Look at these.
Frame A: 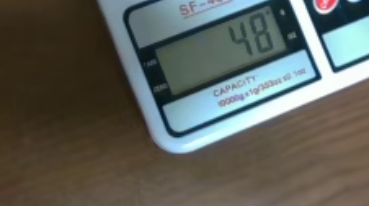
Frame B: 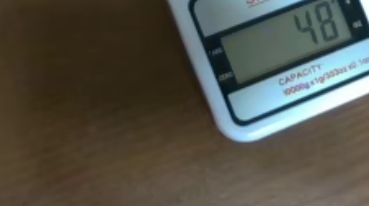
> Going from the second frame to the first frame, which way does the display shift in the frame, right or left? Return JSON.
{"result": "left"}
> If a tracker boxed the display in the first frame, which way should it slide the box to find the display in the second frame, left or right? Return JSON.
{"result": "right"}
